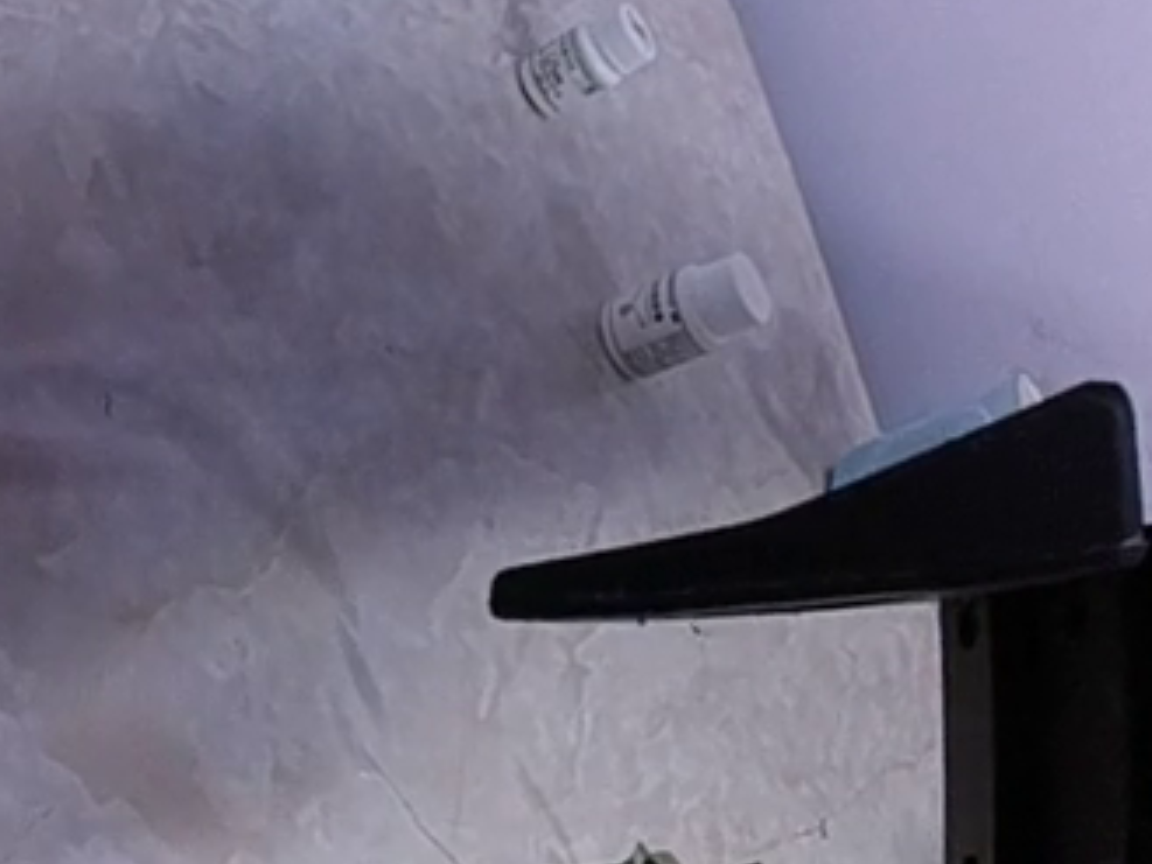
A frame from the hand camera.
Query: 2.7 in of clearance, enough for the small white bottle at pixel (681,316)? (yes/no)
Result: Yes
